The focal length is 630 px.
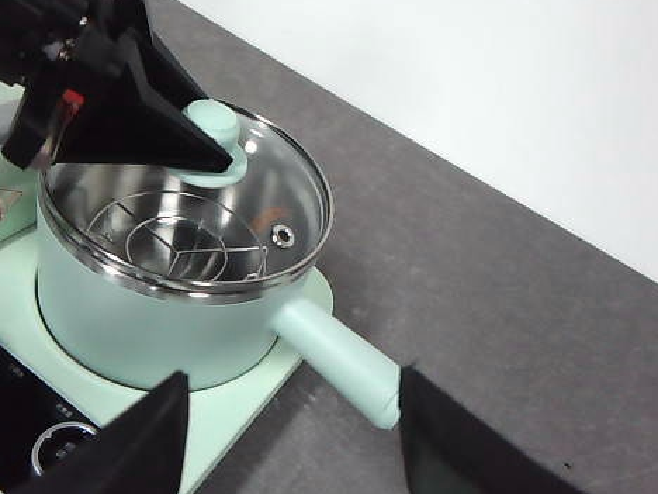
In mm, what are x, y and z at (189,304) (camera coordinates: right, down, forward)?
(-66, 27, 295)

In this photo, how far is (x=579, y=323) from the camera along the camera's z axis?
23.72 inches

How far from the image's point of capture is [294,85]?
747mm

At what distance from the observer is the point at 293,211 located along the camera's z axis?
361mm

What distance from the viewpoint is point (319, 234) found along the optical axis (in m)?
0.34

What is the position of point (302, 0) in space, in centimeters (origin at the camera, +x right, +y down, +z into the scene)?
(-3.0, -28.7, 73.5)

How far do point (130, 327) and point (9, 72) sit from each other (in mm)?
128

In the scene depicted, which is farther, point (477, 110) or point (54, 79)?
point (477, 110)

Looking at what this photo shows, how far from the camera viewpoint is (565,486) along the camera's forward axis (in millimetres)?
82

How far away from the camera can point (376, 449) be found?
435 millimetres

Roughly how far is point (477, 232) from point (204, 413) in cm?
38.9

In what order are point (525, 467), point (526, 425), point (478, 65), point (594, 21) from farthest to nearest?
1. point (478, 65)
2. point (594, 21)
3. point (526, 425)
4. point (525, 467)

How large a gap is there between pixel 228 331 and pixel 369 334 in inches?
8.12

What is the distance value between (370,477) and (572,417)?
19.2 centimetres

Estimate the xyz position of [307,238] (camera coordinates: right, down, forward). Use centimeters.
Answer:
(-1.2, -0.5, 34.2)

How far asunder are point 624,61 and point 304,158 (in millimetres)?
394

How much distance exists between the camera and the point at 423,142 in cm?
74.3

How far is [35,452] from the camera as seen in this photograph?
285mm

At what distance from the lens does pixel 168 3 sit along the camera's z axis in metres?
0.79

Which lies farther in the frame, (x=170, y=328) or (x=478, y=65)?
(x=478, y=65)

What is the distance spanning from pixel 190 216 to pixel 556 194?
45.8 cm

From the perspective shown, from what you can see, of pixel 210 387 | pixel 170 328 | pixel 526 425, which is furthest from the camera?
pixel 526 425

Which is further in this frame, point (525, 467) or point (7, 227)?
point (7, 227)
